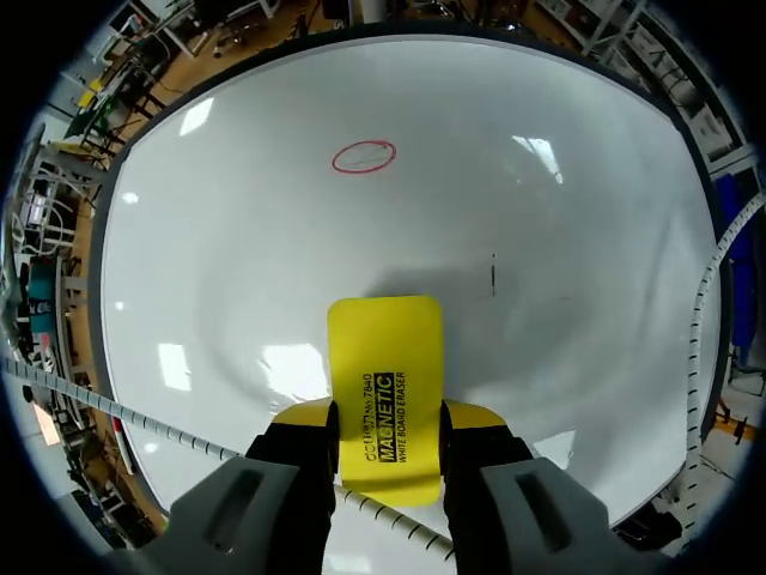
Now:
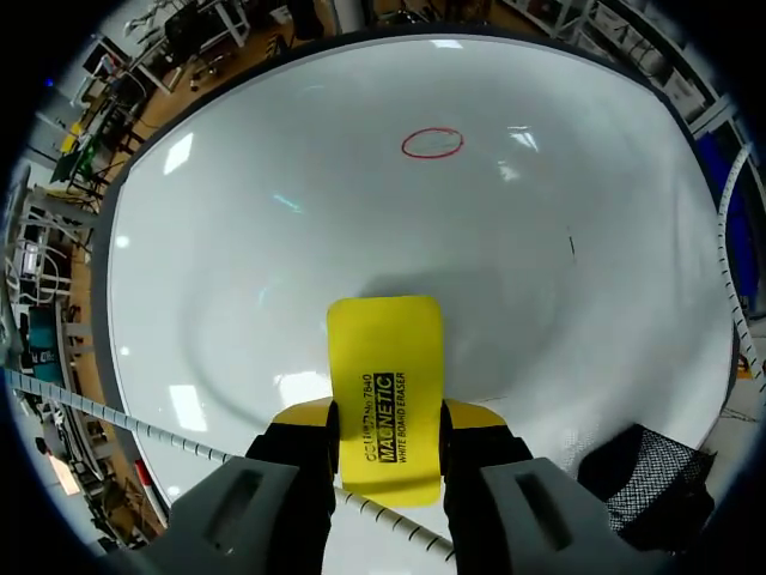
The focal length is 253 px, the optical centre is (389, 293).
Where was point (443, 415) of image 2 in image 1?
on the gripper
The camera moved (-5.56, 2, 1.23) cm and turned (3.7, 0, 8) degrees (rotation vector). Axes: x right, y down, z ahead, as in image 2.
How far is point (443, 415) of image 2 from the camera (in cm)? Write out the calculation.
Same point in image 1: it moves with the camera, so can't triangulate
Depth ≈ 9.0 cm
